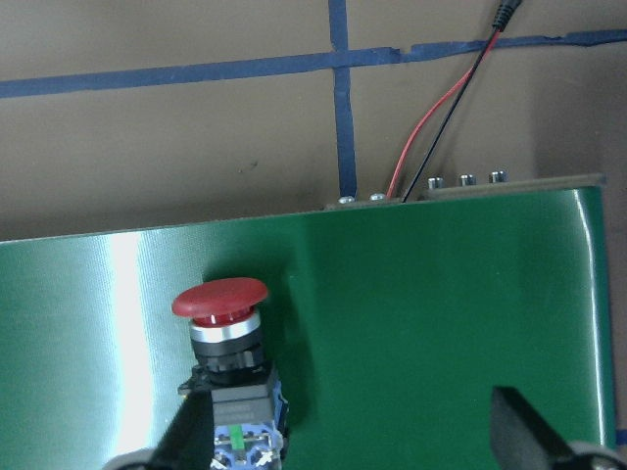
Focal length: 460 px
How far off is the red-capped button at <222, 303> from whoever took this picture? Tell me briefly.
Along the camera's viewing axis, the red-capped button at <222, 303> is 19 cm out.
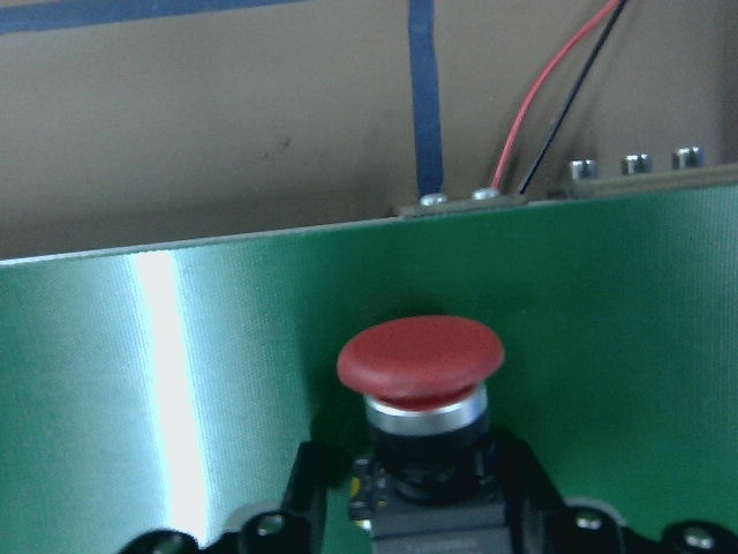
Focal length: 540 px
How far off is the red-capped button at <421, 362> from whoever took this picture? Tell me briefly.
Along the camera's viewing axis, the red-capped button at <421, 362> is 12 cm out.
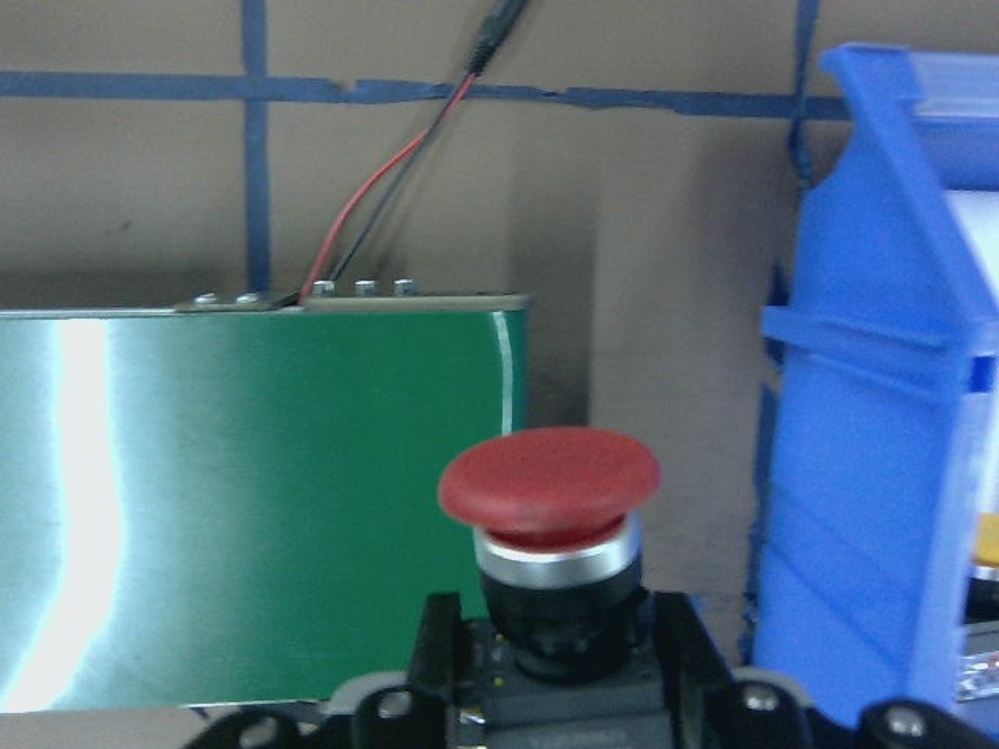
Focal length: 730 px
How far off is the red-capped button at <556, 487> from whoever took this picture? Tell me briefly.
Along the camera's viewing axis, the red-capped button at <556, 487> is 14 cm out.
